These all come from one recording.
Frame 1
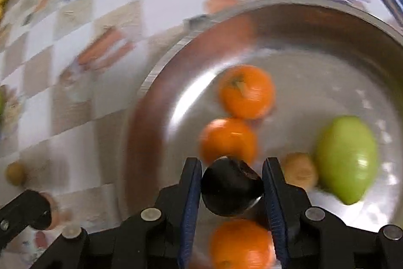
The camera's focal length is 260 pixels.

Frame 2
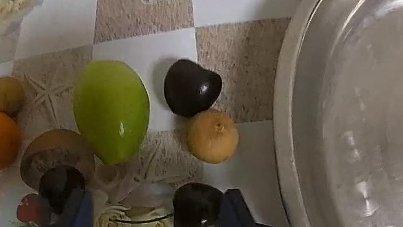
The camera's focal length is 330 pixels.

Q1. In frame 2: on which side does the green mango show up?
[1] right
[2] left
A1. [2] left

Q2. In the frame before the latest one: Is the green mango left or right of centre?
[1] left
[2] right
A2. [2] right

